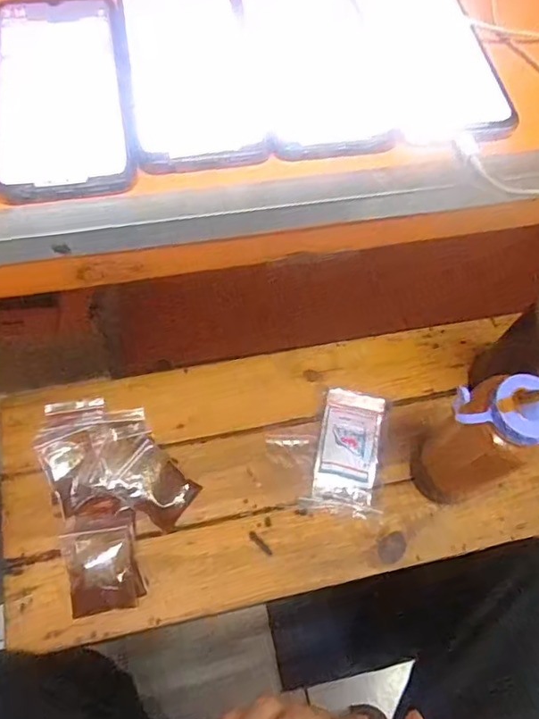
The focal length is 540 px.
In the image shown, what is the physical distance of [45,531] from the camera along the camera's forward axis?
23.61 inches

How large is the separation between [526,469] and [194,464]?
1.335ft

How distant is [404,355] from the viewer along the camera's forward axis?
0.719m

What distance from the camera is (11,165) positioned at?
0.307 meters

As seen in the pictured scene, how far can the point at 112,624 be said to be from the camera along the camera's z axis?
0.560m

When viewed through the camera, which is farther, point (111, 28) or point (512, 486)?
point (512, 486)

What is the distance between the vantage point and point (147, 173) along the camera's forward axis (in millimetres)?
318

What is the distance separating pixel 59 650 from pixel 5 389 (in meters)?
0.364

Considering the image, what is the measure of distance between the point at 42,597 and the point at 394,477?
41.0 cm

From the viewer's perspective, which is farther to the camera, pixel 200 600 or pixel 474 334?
pixel 474 334

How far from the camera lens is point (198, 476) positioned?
2.048 ft

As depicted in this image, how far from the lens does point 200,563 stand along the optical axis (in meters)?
0.588

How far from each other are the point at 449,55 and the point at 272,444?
42.9cm

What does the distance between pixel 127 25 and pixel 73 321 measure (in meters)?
0.448

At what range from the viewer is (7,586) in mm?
568

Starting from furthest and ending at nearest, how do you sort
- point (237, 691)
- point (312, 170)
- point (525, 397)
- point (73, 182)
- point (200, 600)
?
point (237, 691)
point (200, 600)
point (525, 397)
point (312, 170)
point (73, 182)

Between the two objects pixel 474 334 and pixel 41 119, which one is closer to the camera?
pixel 41 119

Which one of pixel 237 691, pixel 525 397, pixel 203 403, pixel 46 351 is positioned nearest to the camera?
pixel 525 397

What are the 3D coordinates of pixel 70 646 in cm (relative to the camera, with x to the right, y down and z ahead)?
(-20.7, 29.9, 55.4)

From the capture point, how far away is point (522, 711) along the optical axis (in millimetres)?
525

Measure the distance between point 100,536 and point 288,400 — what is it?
0.870ft

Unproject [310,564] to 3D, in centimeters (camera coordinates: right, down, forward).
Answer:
(4.6, 23.0, 59.2)

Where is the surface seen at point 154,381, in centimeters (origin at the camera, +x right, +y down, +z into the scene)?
(-14.2, 2.8, 66.6)
